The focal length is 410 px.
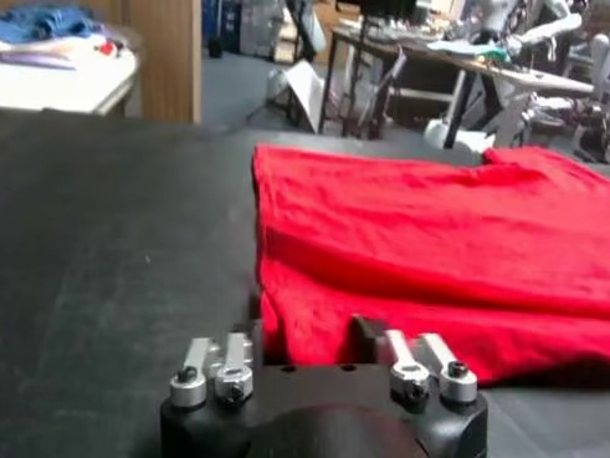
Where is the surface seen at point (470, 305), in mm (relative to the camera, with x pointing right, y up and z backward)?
(109, -51, -272)

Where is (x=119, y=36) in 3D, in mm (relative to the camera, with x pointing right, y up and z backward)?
(-406, 420, -880)

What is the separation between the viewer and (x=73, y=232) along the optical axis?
0.931 ft

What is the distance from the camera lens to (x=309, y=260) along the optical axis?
28.1cm

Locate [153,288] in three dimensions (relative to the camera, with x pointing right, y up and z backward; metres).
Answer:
(-0.093, -0.036, -0.247)

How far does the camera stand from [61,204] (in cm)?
31.3

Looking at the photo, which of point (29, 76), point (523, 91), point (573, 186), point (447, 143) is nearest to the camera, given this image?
point (573, 186)

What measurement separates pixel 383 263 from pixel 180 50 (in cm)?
80.6

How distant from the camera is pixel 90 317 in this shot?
219mm

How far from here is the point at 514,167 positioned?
0.515m

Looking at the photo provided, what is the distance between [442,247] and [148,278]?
228mm

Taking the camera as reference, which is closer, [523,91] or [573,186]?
[573,186]

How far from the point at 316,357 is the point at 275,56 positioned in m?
5.938

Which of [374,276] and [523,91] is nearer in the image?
[374,276]

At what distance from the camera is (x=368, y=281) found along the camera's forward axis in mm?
272

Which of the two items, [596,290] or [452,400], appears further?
[596,290]

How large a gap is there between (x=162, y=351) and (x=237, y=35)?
640.5 cm

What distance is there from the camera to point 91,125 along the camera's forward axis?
1.518 ft

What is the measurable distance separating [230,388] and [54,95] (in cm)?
59.0

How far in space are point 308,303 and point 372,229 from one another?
106 millimetres

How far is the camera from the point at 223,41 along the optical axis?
19.810 ft

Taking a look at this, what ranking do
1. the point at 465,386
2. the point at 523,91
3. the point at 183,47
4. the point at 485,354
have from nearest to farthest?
the point at 465,386, the point at 485,354, the point at 183,47, the point at 523,91

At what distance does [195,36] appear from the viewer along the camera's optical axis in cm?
84.4
